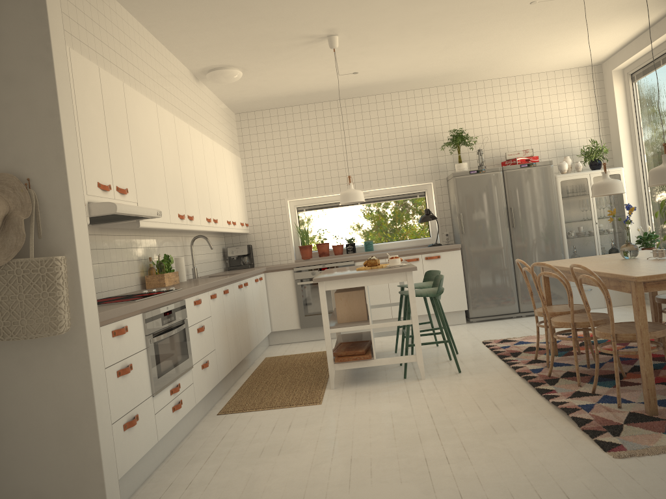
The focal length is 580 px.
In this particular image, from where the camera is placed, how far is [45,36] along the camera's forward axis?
7.73 feet

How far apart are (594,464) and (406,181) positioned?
4986 millimetres

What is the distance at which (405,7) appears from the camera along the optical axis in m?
4.56

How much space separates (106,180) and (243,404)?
1923 mm

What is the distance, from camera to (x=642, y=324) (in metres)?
3.01

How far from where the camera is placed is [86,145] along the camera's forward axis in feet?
10.4

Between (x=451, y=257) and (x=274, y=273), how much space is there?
2.06m

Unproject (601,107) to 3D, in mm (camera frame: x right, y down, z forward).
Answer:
(3293, -1688, 7062)

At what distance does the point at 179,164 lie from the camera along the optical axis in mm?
4754

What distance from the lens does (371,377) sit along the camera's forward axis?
15.3 feet

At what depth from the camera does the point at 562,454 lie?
106 inches

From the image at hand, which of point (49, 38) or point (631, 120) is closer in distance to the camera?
point (49, 38)

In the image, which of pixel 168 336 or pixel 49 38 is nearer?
pixel 49 38

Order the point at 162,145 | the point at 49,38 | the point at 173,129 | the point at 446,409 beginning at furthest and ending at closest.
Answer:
the point at 173,129
the point at 162,145
the point at 446,409
the point at 49,38

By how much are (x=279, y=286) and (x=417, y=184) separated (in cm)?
215

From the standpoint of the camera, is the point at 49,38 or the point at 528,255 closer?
the point at 49,38

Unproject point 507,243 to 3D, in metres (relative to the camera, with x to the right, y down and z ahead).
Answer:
(2.01, -0.02, 6.64)

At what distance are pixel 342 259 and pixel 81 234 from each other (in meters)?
4.42

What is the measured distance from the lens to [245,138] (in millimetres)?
7321

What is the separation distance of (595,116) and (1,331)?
6.86 metres

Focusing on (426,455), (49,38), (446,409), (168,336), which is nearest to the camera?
(49,38)

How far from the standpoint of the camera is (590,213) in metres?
6.64

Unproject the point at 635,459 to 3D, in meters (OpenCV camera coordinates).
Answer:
(1.34, 0.95, 2.55)
